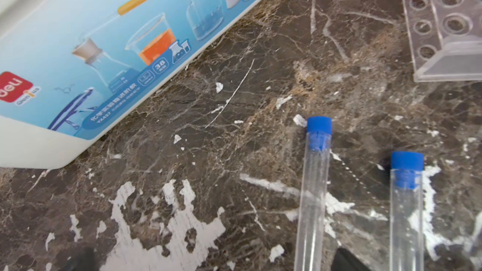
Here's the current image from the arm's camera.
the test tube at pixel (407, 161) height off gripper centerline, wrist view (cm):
up 0.4
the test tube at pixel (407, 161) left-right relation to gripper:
right
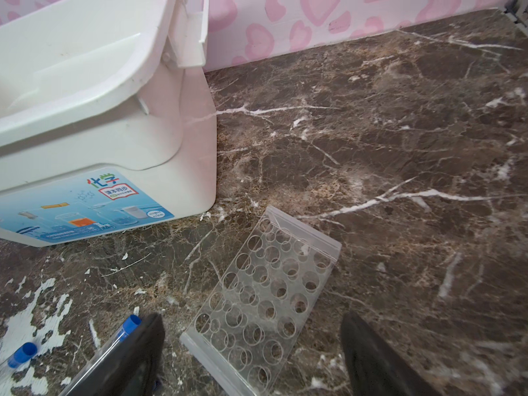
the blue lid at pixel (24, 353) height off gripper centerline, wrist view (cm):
down 15.5
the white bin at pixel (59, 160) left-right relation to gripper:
left
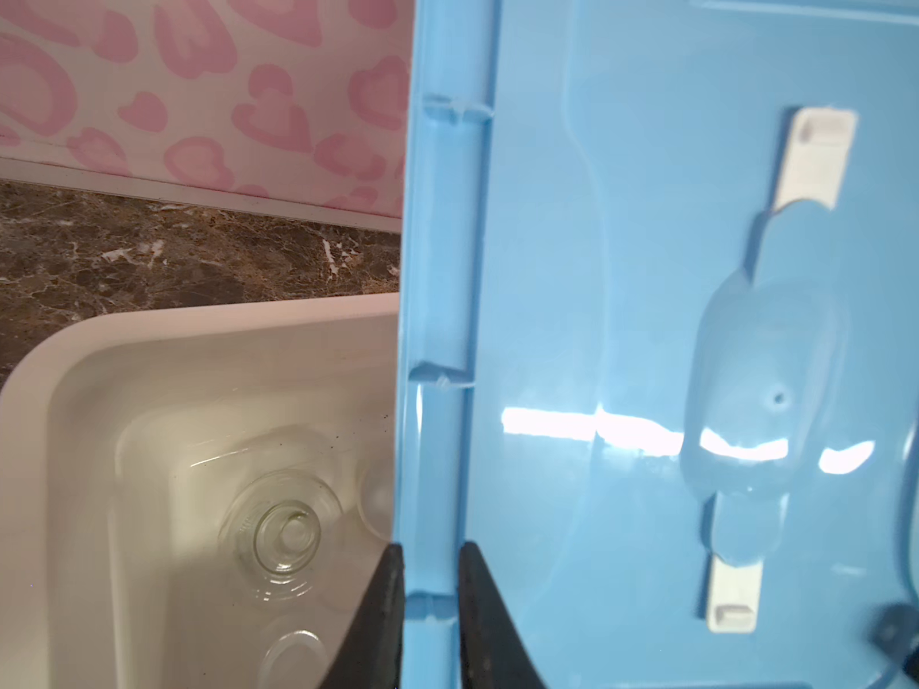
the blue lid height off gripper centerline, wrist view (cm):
up 2.7
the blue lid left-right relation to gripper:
right
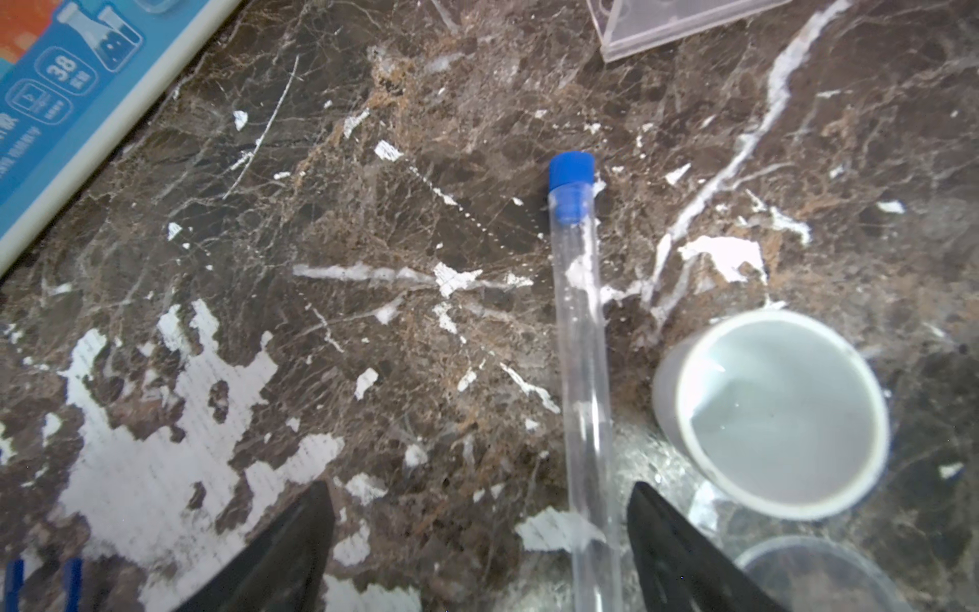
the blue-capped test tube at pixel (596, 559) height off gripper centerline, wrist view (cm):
down 3.3
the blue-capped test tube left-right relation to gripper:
right
